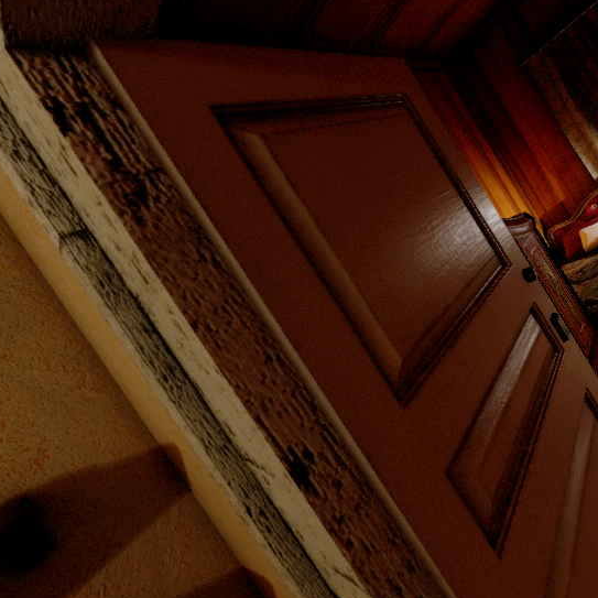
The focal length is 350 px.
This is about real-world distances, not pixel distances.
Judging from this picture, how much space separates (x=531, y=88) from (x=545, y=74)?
0.62 ft

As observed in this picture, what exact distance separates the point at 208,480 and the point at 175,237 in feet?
2.03

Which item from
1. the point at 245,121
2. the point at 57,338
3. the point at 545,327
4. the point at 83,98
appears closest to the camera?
the point at 83,98

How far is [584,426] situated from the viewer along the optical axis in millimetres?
1104

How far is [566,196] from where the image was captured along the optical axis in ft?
11.6

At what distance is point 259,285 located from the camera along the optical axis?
599mm

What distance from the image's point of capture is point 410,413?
2.23ft

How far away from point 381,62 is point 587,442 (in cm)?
141

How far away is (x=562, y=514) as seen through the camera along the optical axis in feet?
2.85

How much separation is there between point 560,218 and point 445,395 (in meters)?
3.92

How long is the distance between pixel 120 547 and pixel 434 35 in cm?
408

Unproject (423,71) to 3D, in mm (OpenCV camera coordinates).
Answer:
(1175, -2132, 3338)

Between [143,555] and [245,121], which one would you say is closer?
[245,121]

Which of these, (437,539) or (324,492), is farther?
(437,539)

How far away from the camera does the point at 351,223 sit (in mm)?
797

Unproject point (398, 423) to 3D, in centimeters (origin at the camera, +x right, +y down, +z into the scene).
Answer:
(19, 24, 65)

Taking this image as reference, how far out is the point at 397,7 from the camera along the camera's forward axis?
2.47m

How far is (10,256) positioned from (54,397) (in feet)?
1.37

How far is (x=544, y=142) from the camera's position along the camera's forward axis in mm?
3481

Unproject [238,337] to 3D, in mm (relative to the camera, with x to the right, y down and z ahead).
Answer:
(-98, 64, 580)

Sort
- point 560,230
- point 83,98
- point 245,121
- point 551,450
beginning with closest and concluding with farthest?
point 83,98 → point 245,121 → point 551,450 → point 560,230

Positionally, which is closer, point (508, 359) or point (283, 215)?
point (283, 215)

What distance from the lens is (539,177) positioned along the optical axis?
143 inches
